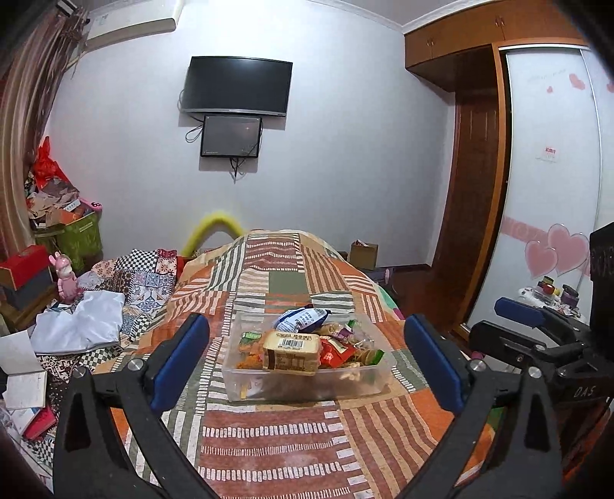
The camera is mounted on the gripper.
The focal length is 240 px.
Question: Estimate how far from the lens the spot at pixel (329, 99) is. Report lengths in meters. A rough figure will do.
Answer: 1.55 meters

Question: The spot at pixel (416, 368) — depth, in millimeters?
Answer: 378 millimeters

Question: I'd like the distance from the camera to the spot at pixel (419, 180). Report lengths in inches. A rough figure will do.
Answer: 80 inches

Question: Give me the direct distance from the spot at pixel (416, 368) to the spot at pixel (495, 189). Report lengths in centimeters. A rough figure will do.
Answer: 125 centimeters

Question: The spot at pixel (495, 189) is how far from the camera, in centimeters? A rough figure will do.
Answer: 103 centimeters

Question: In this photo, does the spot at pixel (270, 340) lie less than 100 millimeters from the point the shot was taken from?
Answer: No

